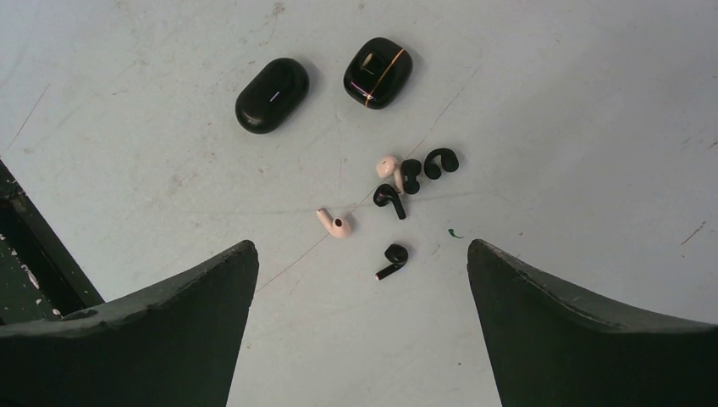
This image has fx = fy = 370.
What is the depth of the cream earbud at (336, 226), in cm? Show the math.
Actual size ≈ 3.0 cm
Opposite edges: (317, 217), (350, 233)
Size in the image = √((350 − 317)² + (233 − 217)²) = 37 px
Depth = focal length × actual size / size in the image = 370 × 3.0 / 37 = 30.0 cm
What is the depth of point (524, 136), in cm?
28.6
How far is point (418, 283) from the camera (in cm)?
28.1
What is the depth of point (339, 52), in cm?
30.2
